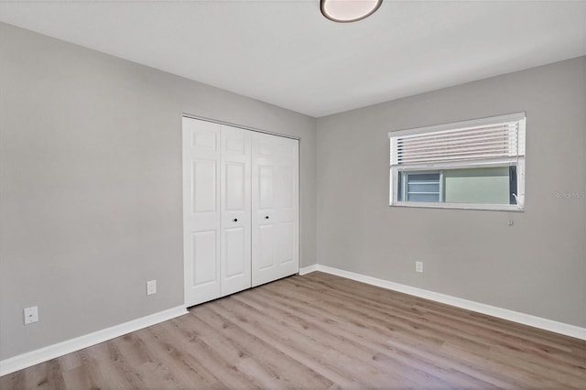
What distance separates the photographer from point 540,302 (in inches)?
103

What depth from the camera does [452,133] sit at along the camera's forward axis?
3199 millimetres

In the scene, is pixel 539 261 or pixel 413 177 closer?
pixel 539 261

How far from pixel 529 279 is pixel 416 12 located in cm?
268

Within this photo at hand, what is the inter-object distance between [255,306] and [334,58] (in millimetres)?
2722

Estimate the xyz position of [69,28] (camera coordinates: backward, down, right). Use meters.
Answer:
(-2.04, -1.25, -1.69)

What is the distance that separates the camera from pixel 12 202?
1984 millimetres

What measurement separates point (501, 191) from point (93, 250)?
400cm

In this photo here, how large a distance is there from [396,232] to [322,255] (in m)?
1.36

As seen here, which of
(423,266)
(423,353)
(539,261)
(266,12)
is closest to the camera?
(266,12)

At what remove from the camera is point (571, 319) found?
2.44 metres

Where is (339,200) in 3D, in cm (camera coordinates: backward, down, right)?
(-421, 9, 72)

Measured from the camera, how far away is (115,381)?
1863mm

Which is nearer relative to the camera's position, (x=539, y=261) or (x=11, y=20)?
(x=11, y=20)

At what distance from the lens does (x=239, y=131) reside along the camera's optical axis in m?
3.48

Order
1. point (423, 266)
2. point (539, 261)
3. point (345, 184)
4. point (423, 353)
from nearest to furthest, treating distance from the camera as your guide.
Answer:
point (423, 353) < point (539, 261) < point (423, 266) < point (345, 184)

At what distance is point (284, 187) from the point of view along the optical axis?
13.5 feet

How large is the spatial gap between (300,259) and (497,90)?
10.8ft

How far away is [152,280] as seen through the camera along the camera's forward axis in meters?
2.69

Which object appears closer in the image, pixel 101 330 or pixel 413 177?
pixel 101 330

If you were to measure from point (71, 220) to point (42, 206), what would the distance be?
0.70 feet

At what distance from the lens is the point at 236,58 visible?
8.16 ft

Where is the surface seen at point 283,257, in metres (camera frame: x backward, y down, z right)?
(-4.09, 0.95, -0.14)
